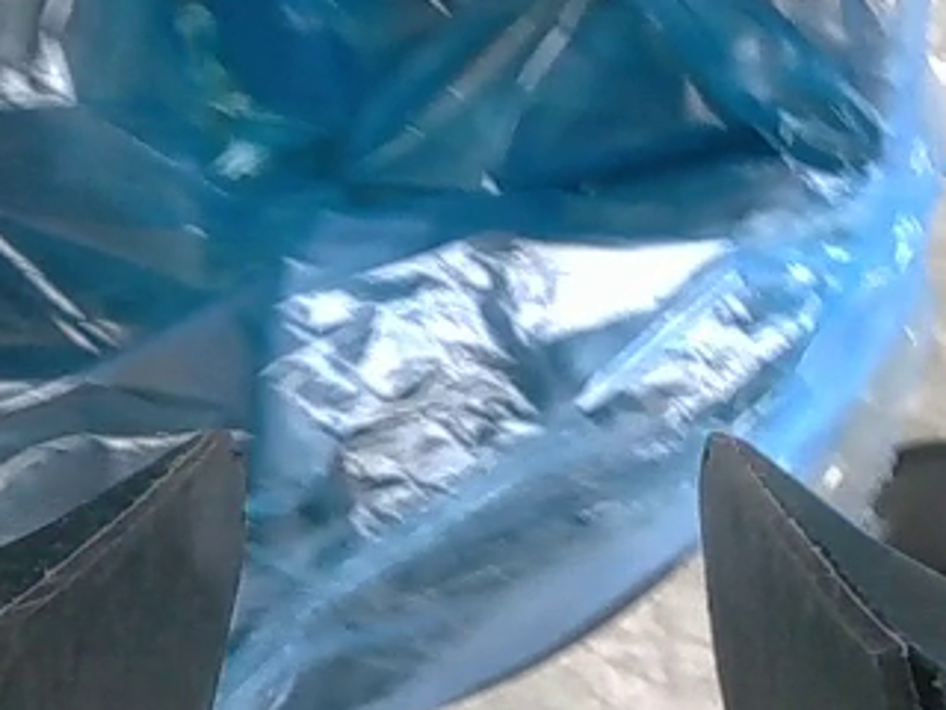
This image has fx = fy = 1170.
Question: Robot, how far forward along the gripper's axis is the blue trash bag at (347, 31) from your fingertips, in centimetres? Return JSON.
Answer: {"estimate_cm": 7.6}

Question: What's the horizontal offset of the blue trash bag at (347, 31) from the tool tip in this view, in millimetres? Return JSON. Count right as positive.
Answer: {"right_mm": -22}

